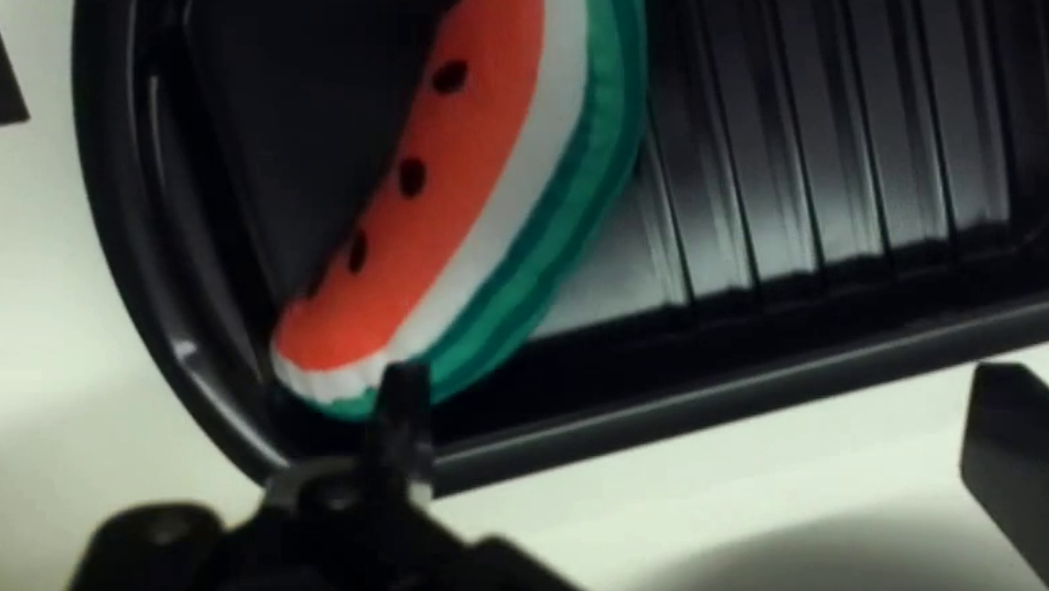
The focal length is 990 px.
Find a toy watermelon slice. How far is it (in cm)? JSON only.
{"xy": [444, 277], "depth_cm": 20.7}
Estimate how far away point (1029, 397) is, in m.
0.140
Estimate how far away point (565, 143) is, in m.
0.201
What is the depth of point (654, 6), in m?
0.240
